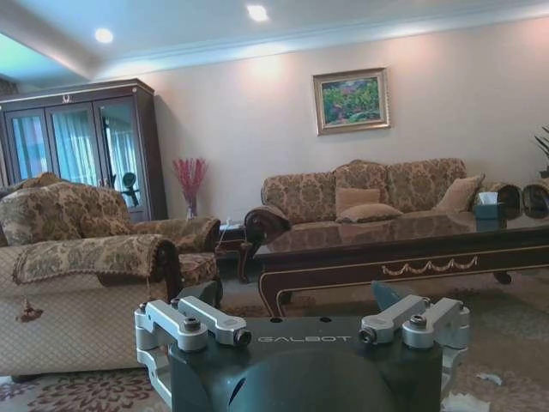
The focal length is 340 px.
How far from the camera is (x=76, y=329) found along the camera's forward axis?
62.34 inches

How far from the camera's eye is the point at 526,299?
2006 mm

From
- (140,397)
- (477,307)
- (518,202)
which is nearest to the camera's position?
(140,397)

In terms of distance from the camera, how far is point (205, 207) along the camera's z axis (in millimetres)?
3862

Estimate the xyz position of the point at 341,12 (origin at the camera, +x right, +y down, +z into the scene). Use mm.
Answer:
(673, -2009, 3407)

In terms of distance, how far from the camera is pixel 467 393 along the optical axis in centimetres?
122.3

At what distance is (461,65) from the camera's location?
3.600 metres

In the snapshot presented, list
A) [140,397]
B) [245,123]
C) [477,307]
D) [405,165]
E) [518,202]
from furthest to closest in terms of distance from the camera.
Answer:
[245,123] → [405,165] → [518,202] → [477,307] → [140,397]

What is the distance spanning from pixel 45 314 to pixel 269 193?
2.274 m

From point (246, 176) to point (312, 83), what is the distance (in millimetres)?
1254

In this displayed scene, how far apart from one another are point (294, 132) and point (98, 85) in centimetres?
208.2

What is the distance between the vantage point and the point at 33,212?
1.611 meters

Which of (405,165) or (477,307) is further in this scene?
(405,165)

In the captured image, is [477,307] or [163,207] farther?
[163,207]

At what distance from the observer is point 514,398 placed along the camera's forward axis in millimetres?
1171

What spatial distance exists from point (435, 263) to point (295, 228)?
1.630m

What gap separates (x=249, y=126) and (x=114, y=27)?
1.601 m

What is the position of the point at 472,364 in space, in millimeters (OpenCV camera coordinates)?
(823, 645, 1402)

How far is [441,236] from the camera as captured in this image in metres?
1.593

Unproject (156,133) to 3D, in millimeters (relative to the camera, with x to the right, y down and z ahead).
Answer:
(-1338, -864, 3791)

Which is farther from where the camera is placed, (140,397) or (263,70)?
(263,70)

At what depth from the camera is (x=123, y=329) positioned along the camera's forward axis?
157.6cm

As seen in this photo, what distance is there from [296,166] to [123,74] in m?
2.237
